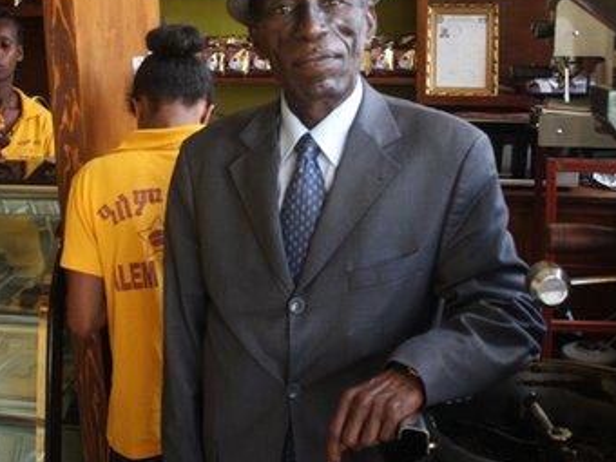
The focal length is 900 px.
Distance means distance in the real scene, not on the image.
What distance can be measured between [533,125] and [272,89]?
1.33m

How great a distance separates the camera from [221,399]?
4.33ft

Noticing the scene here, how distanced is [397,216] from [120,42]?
106 centimetres

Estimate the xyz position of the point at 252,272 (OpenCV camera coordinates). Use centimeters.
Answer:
(-8, 6, 127)

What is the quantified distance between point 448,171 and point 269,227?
0.26 meters

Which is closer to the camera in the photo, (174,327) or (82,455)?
(174,327)

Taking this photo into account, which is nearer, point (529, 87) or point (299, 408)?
point (299, 408)

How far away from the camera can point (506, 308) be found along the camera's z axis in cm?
117

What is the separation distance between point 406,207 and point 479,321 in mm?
191

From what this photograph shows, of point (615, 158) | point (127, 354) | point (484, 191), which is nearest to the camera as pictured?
point (484, 191)

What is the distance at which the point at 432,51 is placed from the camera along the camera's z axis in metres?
3.67

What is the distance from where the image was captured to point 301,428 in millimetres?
1262

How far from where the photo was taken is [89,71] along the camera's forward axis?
6.17ft

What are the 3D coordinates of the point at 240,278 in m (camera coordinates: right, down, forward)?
(-0.10, 0.07, 1.29)

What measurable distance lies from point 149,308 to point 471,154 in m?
0.85

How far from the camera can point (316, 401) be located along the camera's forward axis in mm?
1252

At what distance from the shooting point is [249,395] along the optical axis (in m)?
1.29

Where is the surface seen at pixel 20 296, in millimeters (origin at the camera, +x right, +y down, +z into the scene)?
(-668, 151, 2104)

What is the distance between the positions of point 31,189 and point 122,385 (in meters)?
0.48

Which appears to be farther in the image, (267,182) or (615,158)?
(615,158)

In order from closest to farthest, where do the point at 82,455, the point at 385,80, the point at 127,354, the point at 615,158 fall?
the point at 127,354
the point at 82,455
the point at 615,158
the point at 385,80

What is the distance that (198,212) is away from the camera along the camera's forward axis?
4.40 ft

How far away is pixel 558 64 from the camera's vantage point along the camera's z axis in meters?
3.33
